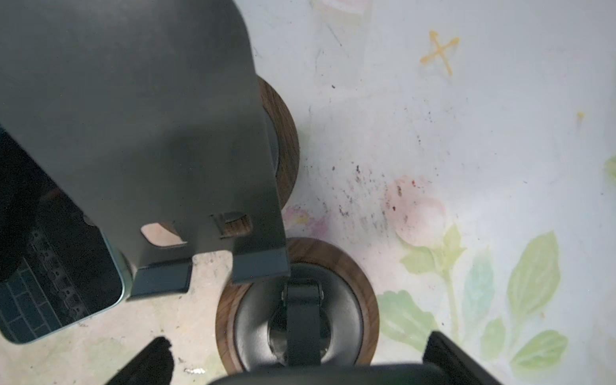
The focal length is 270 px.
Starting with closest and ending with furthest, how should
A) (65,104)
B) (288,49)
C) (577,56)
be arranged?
(65,104), (288,49), (577,56)

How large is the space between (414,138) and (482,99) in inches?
1.89

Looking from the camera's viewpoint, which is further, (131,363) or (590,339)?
(590,339)

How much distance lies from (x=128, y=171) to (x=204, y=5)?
5.3cm

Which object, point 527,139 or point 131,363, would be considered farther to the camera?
point 527,139

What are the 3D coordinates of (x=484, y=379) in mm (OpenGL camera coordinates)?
(46, -46, -73)

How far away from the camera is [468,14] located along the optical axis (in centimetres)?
16.7

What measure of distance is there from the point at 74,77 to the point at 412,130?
0.16 metres

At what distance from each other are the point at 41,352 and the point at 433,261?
0.769ft

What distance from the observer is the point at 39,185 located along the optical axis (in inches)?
5.29

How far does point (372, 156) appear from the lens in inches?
6.38

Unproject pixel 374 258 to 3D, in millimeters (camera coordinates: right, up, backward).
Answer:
(40, -37, -164)

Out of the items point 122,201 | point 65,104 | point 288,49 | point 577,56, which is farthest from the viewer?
point 577,56

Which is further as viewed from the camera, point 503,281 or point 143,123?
point 503,281

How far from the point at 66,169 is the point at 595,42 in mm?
281

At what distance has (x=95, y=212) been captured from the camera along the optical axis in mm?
90

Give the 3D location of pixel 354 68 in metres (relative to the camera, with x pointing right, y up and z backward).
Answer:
(0.027, 0.068, -0.160)

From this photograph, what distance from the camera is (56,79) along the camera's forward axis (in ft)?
0.20

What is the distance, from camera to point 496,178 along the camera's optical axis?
0.17 metres

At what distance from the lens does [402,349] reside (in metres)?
0.17

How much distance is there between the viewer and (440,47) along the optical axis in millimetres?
165

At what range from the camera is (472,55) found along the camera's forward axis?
0.17 metres

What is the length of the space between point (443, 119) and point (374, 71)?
1.93 inches
